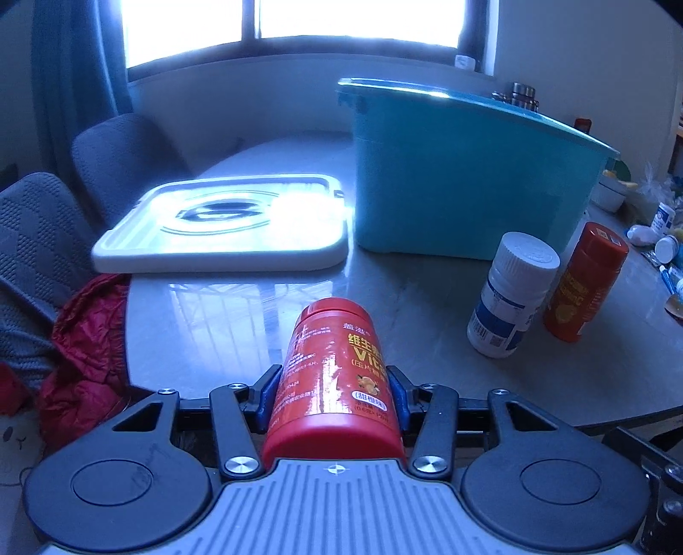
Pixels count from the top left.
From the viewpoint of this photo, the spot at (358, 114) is 231 millimetres away.
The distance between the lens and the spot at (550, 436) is 63 millimetres.
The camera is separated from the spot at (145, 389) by 192 millimetres.
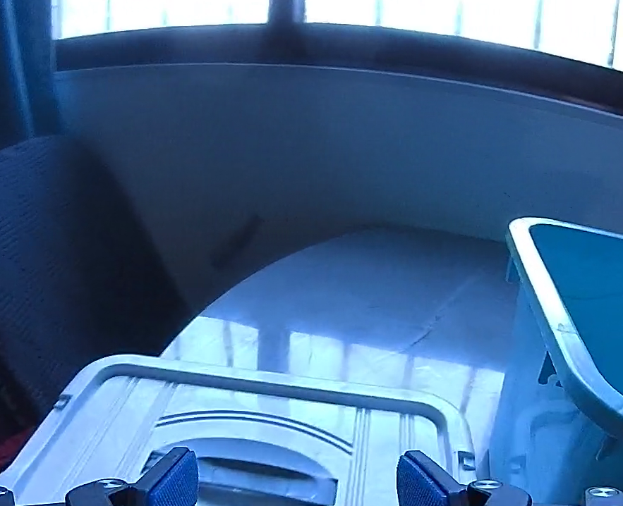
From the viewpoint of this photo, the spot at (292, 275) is 639 millimetres away.
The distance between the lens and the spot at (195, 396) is 401 millimetres.
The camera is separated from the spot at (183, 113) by 834 millimetres.
